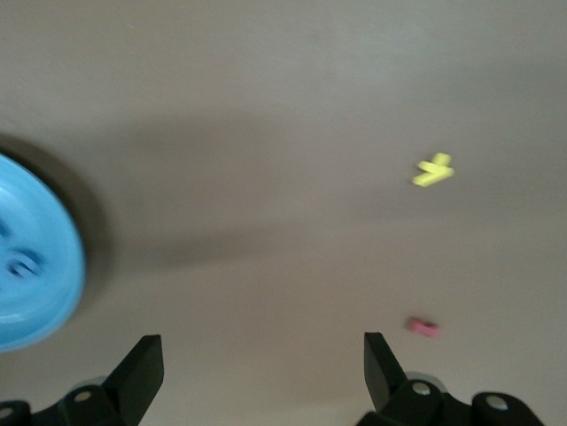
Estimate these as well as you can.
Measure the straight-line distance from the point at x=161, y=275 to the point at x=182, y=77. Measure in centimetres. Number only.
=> 18.7
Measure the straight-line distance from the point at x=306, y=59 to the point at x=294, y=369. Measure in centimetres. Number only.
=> 32.7
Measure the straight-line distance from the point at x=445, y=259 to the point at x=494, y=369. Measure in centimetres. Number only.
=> 18.1
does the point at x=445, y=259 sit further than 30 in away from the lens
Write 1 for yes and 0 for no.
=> 0
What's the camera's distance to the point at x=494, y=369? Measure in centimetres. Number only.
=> 42.3
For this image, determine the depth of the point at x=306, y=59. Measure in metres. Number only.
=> 0.288
